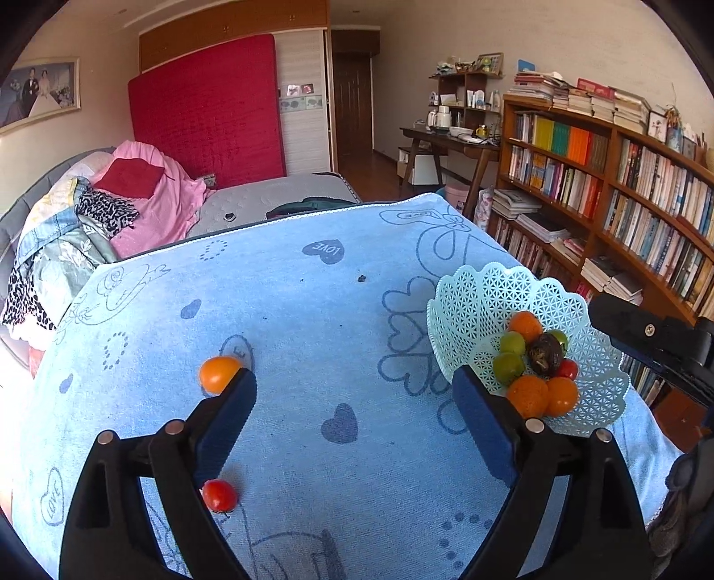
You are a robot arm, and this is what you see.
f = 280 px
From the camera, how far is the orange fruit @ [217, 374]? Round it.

Approximately 0.22 m

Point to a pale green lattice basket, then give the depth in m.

[473, 308], 0.27 m

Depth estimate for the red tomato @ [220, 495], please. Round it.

Approximately 0.14 m

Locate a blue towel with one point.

[313, 304]

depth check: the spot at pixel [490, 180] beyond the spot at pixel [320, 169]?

No

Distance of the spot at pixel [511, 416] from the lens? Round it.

Approximately 0.07 m

